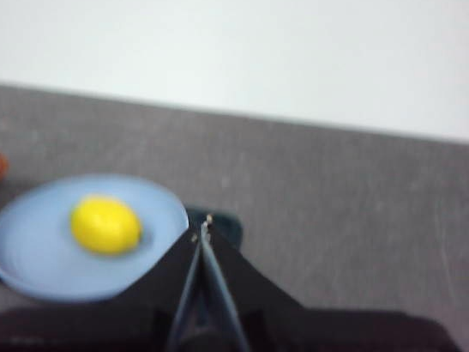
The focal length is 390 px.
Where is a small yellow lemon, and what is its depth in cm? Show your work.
Position in the image: (106, 225)
Endpoints: (70, 225), (141, 225)
Size in the image = 141 - 70 = 71 px
Physical size ≈ 6.8 cm
Depth = focal length * physical size / size in the image = 390 * 6.8 / 71 = 37.4 cm
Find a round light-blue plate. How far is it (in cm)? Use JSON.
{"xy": [24, 250], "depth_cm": 39.3}
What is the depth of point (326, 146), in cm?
67.4
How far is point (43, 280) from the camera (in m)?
0.36
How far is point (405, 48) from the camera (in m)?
0.68
